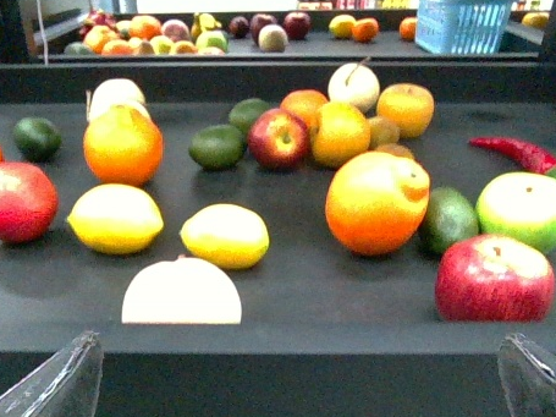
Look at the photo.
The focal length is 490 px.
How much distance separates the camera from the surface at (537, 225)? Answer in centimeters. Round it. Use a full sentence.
The surface at (537, 225) has a depth from the camera of 45 cm.
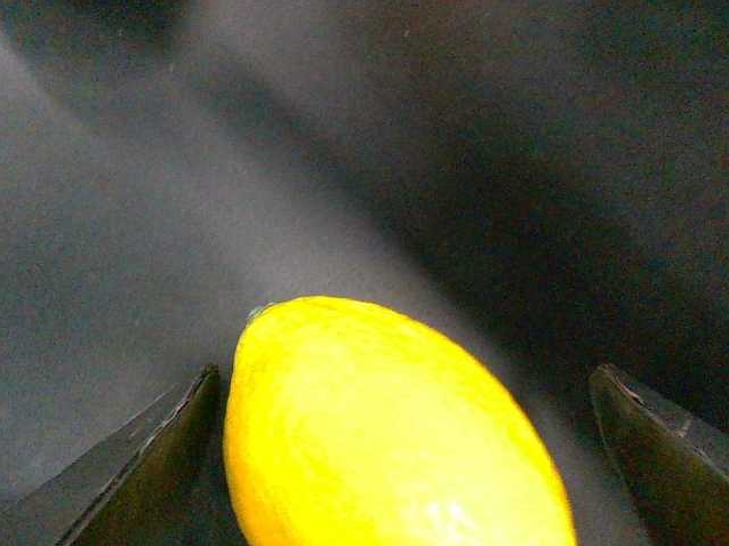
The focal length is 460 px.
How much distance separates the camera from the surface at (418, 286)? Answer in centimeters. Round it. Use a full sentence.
The surface at (418, 286) has a depth from the camera of 13 cm.
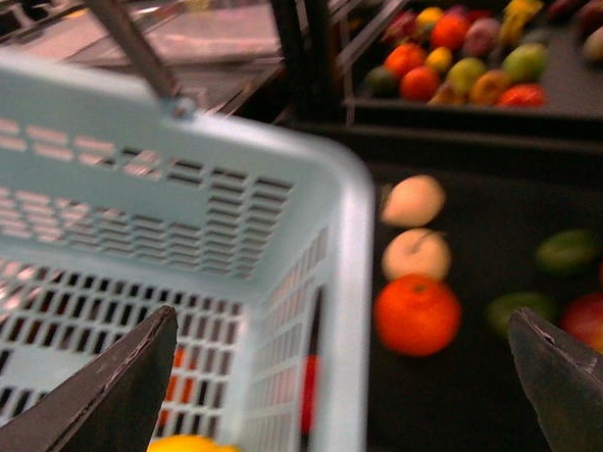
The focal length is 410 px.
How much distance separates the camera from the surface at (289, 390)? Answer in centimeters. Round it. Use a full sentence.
The surface at (289, 390) has a depth from the camera of 26 cm.
